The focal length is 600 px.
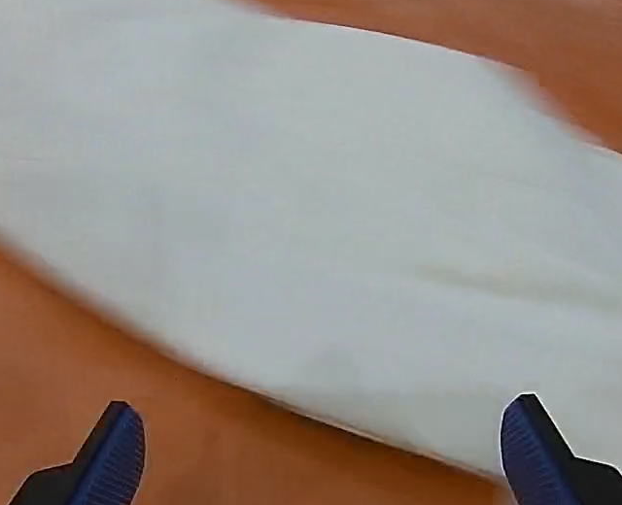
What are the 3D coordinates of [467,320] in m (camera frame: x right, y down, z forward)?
(0.053, 0.023, 0.197)

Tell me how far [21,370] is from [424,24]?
12.20 inches

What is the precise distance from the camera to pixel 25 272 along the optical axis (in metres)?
0.19

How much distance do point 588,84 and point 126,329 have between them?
34.7cm

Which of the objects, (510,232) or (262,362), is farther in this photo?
(510,232)

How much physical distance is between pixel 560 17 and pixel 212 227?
38.5 cm

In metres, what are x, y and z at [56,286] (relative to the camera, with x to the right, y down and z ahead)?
(-0.086, 0.011, 0.190)

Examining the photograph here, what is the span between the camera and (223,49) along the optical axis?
25.6cm

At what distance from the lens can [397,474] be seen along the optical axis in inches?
7.13

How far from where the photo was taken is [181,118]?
0.741ft

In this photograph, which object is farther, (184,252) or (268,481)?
(184,252)

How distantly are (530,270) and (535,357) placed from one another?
3.5 centimetres

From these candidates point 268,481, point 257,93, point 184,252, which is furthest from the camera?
point 257,93

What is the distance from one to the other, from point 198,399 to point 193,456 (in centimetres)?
1.9

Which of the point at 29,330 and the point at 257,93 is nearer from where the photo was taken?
the point at 29,330

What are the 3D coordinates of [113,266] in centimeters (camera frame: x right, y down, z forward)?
(-6.4, 0.4, 18.7)

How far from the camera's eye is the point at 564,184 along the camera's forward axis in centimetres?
23.1

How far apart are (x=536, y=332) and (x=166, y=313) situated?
12.4 cm

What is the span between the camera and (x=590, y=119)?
13.71 inches

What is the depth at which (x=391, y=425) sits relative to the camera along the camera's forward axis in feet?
0.57

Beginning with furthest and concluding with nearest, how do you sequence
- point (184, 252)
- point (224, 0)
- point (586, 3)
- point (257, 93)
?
point (586, 3) > point (224, 0) > point (257, 93) > point (184, 252)

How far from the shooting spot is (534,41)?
394mm

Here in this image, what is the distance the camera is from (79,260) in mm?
186
